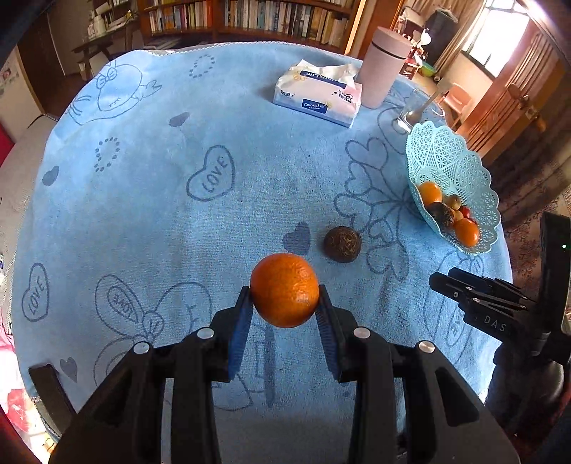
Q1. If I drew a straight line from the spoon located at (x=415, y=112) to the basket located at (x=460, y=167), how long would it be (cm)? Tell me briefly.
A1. roughly 12.8 centimeters

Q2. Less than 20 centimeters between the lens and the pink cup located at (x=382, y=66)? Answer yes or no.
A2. No.

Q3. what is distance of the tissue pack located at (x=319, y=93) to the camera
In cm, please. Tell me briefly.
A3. 26.5 centimeters or so.

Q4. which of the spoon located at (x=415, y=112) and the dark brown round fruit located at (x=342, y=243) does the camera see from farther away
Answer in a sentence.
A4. The spoon is farther.

